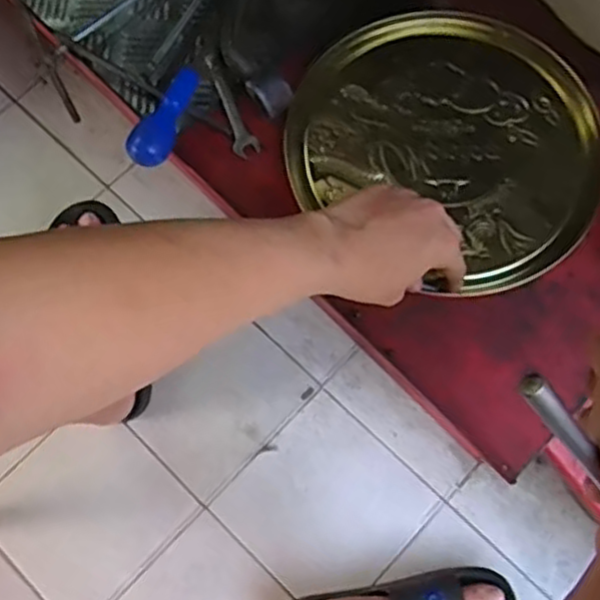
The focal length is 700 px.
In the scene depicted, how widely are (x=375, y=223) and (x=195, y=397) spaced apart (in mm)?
474

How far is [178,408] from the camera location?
33.85 inches

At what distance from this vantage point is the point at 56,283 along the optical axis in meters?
0.247

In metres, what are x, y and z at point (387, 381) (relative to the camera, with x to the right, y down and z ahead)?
(0.108, 0.101, 0.873)

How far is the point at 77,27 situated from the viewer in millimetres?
652

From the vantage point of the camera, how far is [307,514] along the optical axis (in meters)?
0.820

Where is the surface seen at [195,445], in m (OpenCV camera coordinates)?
(-0.126, 0.176, 0.846)

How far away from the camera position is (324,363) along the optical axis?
87.4 cm

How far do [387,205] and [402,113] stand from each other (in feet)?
0.580

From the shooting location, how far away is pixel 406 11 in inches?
25.61

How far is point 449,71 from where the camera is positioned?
0.624 m

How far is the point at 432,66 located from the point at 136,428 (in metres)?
0.530

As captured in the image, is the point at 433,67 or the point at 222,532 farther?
the point at 222,532

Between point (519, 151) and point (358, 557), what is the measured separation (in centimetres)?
48.5

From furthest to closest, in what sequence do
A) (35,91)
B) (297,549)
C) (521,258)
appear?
(35,91) > (297,549) > (521,258)

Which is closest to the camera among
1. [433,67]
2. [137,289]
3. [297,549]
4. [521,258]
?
[137,289]

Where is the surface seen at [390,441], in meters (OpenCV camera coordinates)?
(0.110, 0.173, 0.855)

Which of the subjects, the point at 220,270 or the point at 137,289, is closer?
the point at 137,289

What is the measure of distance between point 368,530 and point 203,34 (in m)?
0.562

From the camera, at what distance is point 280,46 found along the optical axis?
0.632 metres

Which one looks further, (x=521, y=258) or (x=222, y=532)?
(x=222, y=532)

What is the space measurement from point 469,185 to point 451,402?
0.598ft

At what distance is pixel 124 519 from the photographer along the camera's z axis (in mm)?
823
